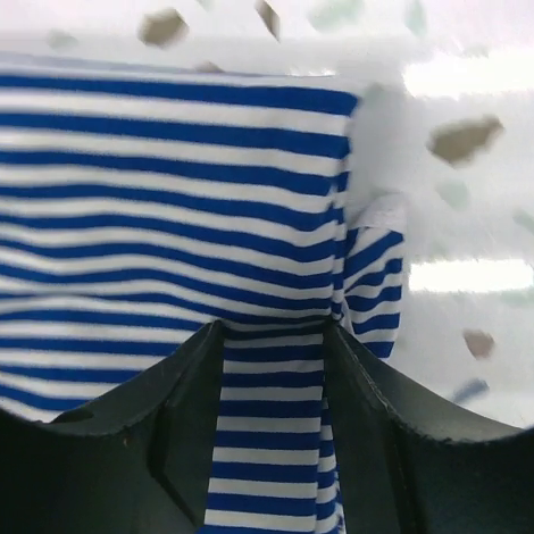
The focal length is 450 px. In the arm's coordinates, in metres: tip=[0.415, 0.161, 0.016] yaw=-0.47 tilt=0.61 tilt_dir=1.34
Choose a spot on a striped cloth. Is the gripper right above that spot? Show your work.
Striped cloth: pixel (97, 210)
Going straight down, the gripper lands at: (271, 333)
Error right in the image ≈ -0.053 m
Error up in the image ≈ 0.042 m
Image right, in the arm's axes = (cos(yaw), sin(yaw)) = (cos(-0.47), sin(-0.47)) = (0.892, -0.453)
Image up, in the arm's axes = (-sin(yaw), cos(yaw)) = (0.453, 0.892)
Move = error right × image right + error up × image up = -0.053 × (0.892, -0.453) + 0.042 × (0.453, 0.892) = (-0.028, 0.061) m
Target = tip + move = (0.415, 0.161) + (-0.028, 0.061) = (0.387, 0.222) m
Distance to move = √((-0.028)² + 0.061²) = 0.067 m
Lined up (within 0.02 m)? 0.067 ≥ 0.02, so no
